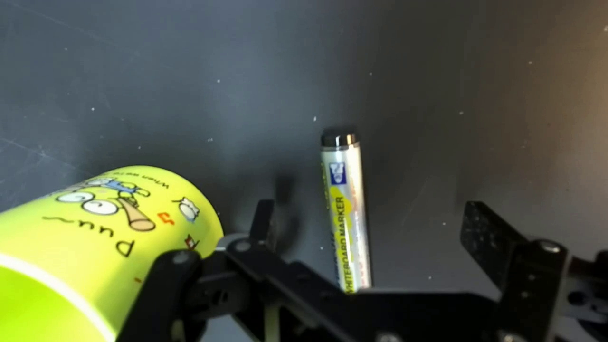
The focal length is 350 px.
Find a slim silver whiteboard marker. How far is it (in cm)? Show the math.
Position in the image: (348, 204)
Edge pixels: (329, 211), (365, 208)
Size in the image = √((365 − 329)² + (211 − 208)²) = 36 px
Physical size ≈ 1.8 cm
Distance = focal length × physical size / size in the image = 350 × 1.8 / 36 = 17.5 cm
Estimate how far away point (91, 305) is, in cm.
9.5
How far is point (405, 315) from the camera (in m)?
0.086
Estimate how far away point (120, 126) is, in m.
0.177
